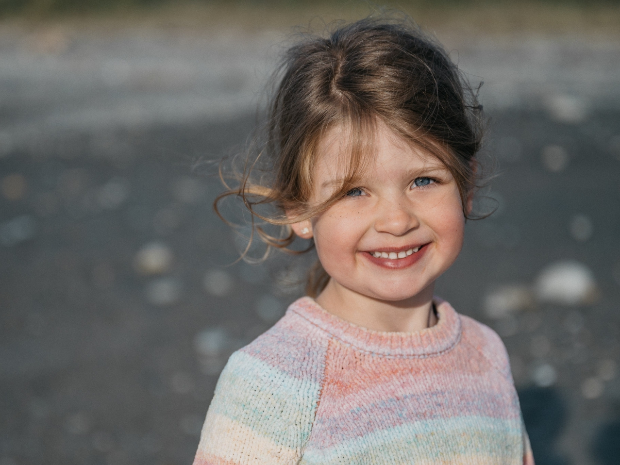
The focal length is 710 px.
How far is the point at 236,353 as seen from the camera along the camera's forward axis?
1.39 m

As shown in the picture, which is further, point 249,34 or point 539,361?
point 249,34

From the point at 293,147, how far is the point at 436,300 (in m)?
0.55

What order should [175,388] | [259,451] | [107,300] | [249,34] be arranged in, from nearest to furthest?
[259,451] < [175,388] < [107,300] < [249,34]

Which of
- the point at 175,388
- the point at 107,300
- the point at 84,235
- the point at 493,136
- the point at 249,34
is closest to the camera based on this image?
the point at 493,136

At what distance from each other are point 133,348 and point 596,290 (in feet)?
6.47

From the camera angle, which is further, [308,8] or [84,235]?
[308,8]

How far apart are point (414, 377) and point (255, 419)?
349 millimetres

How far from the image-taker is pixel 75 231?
12.3 ft

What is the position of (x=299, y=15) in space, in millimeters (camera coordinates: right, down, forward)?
(-124, -2518, 8229)

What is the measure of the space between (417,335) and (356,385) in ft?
0.69

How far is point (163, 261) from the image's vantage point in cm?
346

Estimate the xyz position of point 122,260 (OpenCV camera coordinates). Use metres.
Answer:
(-0.91, 0.14, 3.47)

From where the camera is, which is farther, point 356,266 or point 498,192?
point 498,192

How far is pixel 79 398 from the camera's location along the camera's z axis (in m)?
2.55

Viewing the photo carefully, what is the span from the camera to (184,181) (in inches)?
171

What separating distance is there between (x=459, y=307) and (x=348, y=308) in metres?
1.56

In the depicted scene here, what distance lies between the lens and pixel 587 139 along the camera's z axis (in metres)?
4.55

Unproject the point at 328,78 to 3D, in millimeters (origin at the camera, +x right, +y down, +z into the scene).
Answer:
(38, -320, 1470)

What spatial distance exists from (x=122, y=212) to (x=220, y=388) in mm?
2776

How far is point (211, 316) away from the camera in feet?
9.94

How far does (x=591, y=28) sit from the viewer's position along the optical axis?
7.52 meters

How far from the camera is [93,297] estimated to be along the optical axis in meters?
3.17
